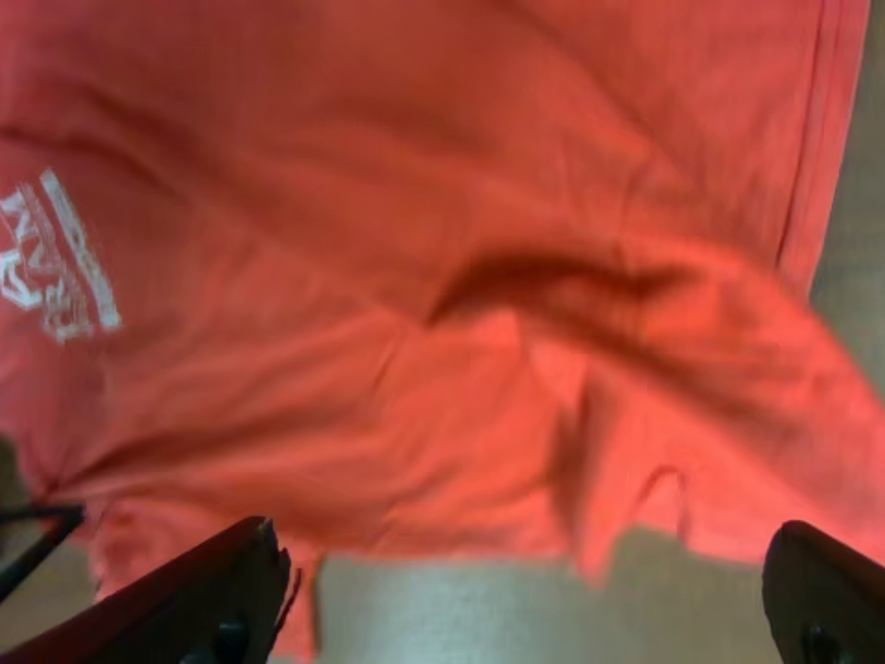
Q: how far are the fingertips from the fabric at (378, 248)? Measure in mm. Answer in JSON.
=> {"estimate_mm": 226}
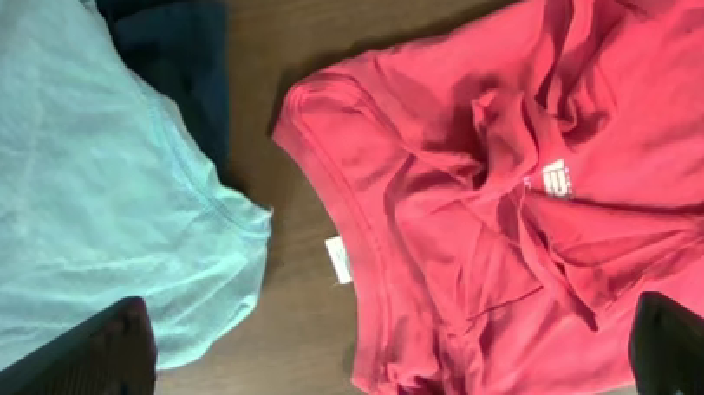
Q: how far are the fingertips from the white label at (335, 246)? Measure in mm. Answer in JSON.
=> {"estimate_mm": 303}
